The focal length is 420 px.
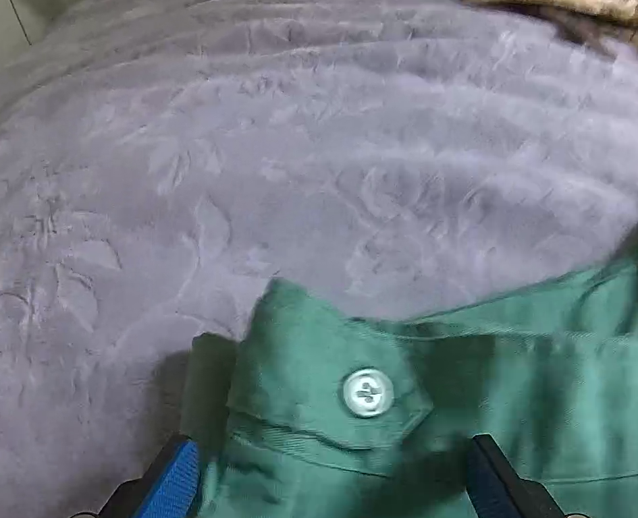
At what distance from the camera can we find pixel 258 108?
0.945 ft

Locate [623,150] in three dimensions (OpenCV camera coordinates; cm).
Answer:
(22.0, -9.1, 24.1)

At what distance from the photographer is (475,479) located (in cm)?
9.7

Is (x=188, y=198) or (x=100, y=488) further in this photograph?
(x=188, y=198)

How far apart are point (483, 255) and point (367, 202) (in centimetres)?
6.4

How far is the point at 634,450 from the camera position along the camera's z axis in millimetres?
99

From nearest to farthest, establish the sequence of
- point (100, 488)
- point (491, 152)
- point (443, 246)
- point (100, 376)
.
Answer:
point (100, 488) < point (100, 376) < point (443, 246) < point (491, 152)

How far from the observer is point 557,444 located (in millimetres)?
105

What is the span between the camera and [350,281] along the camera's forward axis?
0.19 metres

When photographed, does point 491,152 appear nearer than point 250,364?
No

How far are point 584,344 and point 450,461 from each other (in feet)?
0.21

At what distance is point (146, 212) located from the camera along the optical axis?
0.22m

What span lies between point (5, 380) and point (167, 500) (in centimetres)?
13.8

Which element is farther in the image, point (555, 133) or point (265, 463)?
point (555, 133)

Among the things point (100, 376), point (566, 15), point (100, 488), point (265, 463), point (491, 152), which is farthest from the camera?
point (566, 15)

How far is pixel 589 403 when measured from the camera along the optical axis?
110mm

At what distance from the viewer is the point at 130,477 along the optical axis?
13.3 centimetres

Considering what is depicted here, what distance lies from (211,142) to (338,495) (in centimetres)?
22.2

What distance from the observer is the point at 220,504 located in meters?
0.10

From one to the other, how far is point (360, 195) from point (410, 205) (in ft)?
0.09

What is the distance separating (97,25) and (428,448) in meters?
0.75

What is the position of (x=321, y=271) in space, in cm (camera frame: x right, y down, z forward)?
(0.1, 0.6, 19.1)

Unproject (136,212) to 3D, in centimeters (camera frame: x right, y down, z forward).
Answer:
(-10.1, -2.8, 21.6)
